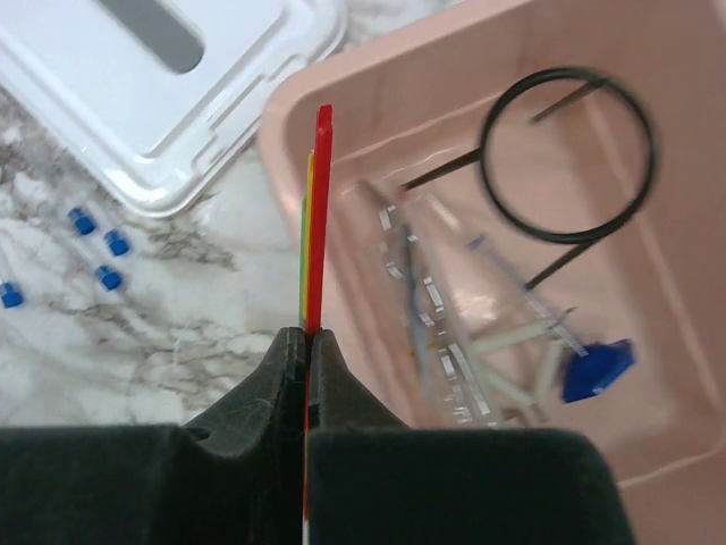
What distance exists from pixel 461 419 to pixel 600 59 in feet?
0.759

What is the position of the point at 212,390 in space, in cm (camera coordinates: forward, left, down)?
(35.2, 11.0, 8.6)

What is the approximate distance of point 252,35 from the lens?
34.4cm

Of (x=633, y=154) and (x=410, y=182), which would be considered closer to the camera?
(x=633, y=154)

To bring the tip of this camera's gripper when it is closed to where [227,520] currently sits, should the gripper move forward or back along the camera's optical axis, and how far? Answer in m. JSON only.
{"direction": "back", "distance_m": 0.099}

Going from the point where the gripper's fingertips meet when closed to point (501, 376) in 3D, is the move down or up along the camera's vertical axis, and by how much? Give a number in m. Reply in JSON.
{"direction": "down", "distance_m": 0.052}

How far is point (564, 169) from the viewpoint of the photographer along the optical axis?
0.355m

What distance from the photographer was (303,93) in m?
0.211

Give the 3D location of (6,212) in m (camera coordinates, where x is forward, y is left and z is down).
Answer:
(0.353, 0.271, -0.045)

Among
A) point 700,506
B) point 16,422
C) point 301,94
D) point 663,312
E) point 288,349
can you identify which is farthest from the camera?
point 16,422

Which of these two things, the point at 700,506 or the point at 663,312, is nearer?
the point at 700,506

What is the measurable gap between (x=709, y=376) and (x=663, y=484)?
72 millimetres

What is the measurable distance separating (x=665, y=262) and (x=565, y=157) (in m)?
0.095

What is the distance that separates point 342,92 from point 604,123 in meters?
0.182

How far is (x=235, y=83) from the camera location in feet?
1.123

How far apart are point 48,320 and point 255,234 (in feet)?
0.559

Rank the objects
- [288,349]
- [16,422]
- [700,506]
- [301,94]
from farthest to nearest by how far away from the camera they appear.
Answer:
[16,422] → [700,506] → [301,94] → [288,349]

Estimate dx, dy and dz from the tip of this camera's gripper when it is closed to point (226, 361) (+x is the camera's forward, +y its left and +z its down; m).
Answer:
(0.205, 0.084, 0.045)

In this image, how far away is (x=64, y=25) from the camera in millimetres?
342

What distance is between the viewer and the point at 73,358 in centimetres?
35.1

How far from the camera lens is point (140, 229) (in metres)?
0.354

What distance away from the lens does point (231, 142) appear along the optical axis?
1.126 ft

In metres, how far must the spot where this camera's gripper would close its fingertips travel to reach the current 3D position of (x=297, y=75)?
0.123

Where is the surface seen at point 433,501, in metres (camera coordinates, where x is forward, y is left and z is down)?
(0.031, -0.004, 0.014)

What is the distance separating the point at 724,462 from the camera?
300 millimetres

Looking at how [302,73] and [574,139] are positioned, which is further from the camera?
[574,139]

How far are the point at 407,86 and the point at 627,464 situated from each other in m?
0.275
